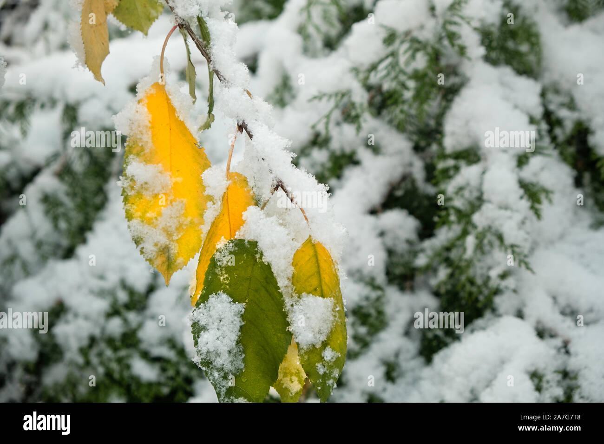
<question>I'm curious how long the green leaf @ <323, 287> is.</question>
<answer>Around 5.9 centimetres</answer>
